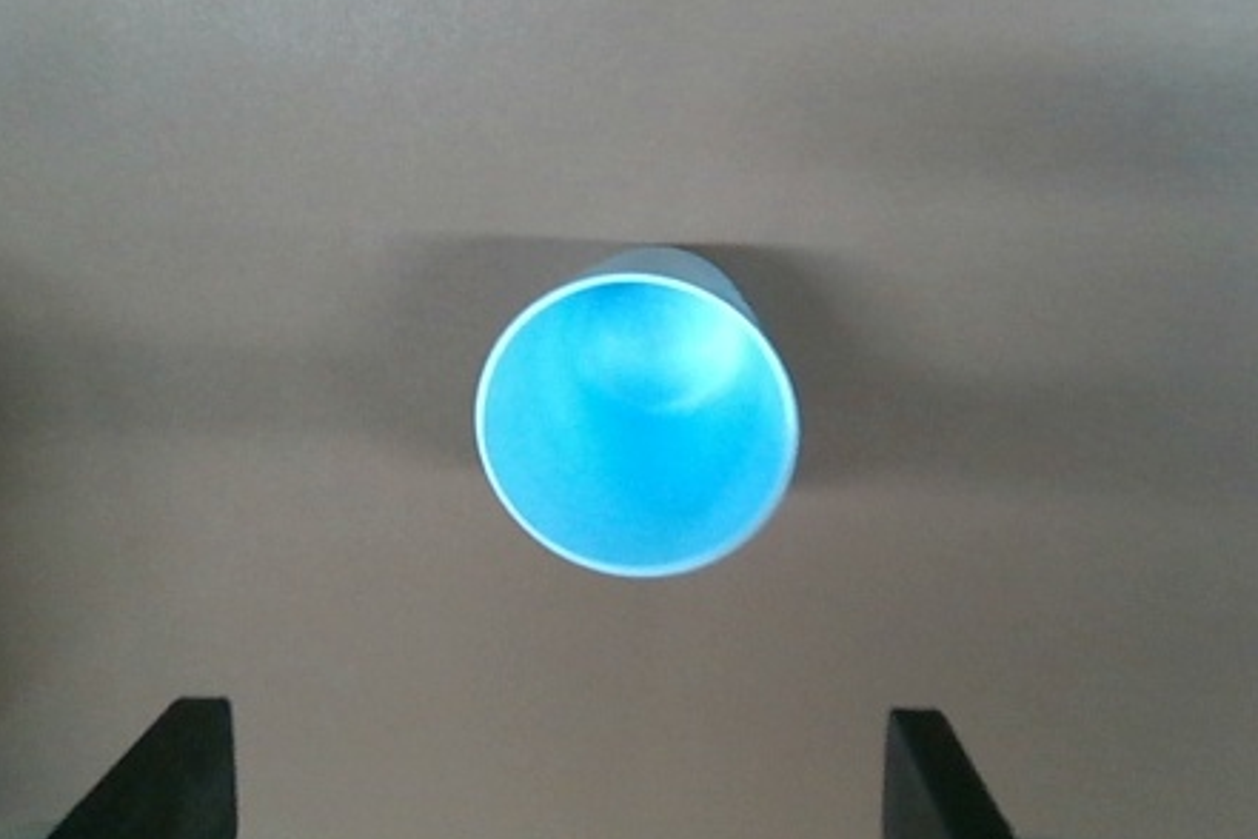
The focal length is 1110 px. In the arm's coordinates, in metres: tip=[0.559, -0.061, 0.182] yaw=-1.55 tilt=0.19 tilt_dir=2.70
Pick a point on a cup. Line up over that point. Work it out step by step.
Cup: pixel (637, 409)
Going straight down, the gripper lands at: (648, 391)
Offset right in the image: about -0.004 m
Offset up in the image: about -0.007 m
Image right, in the arm's axes = (cos(yaw), sin(yaw)) = (cos(-1.55), sin(-1.55)) = (0.021, -1.000)
Image up, in the arm's axes = (-sin(yaw), cos(yaw)) = (1.000, 0.021)
Move = offset right * image right + offset up * image up = -0.004 * (0.021, -1.000) + (-0.007) * (1.000, 0.021) = (-0.007, 0.004) m
New position = tip + move = (0.559, -0.061) + (-0.007, 0.004) = (0.552, -0.057) m
Distance to move = sqrt((-0.007)^2 + 0.004^2) = 0.008 m
Lined up before moving (within 0.02 m)? 0.008 < 0.02, so yes
